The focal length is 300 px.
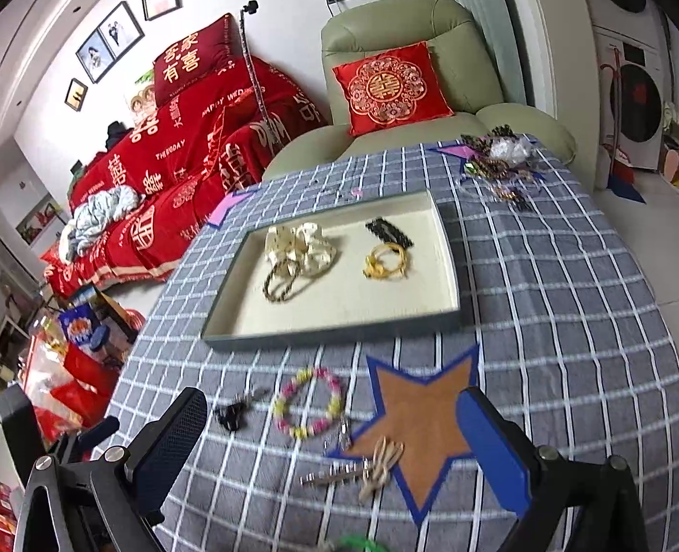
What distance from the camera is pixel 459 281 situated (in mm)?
305

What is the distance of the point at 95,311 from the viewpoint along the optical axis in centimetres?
68.6

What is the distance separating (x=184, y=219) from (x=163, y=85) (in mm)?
1074

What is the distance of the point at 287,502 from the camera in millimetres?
195

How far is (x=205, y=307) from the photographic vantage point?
42.5 cm

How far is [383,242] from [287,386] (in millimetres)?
215

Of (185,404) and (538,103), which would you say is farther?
(538,103)

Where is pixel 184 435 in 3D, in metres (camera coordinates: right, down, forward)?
(-0.052, 0.053, 0.080)

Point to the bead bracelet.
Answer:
(308, 410)

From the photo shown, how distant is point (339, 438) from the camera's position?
228mm

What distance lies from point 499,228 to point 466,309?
0.133 meters

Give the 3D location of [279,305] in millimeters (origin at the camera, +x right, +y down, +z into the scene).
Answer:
(-75, 36, 364)

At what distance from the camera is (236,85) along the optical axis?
137.7 cm

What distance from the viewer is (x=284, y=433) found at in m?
0.245

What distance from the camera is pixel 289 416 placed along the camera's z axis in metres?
0.257

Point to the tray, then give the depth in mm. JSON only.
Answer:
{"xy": [339, 335], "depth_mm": 283}

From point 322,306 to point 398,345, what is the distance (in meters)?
0.105

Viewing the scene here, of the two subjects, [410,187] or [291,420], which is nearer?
[291,420]
